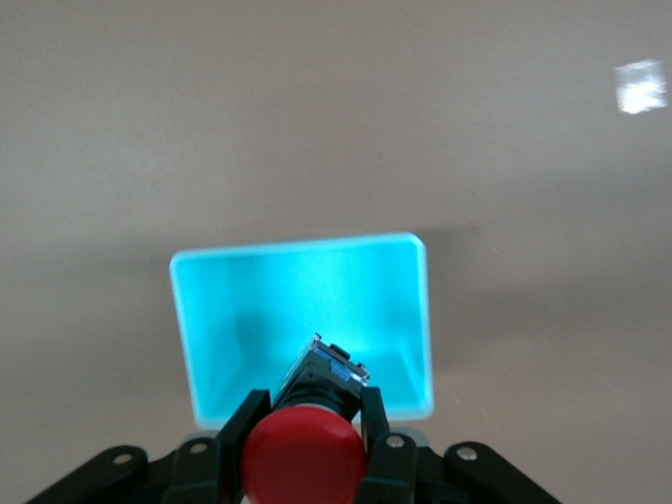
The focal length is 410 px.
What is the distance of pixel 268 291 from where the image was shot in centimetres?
30.4

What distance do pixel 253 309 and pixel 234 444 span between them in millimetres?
191

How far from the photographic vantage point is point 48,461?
0.340 metres

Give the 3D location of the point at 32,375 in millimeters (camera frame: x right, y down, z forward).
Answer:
(-248, 96, 326)

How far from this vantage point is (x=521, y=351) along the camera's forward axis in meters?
0.306

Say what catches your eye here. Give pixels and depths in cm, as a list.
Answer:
- red button [305,459]: 11.7 cm

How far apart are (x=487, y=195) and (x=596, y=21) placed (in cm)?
12.9

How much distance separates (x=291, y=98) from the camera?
0.278 metres

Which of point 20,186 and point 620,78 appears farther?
point 20,186

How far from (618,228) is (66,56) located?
0.404m

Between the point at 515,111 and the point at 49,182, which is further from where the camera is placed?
the point at 49,182

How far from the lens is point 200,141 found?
11.27 inches

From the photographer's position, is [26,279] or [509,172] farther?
[26,279]

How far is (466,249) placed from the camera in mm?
293

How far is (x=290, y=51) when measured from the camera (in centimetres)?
27.3

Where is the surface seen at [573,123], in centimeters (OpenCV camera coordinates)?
(15.9, -9.0, 27.4)

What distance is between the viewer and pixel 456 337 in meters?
0.306

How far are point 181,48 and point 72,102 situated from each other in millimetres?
87
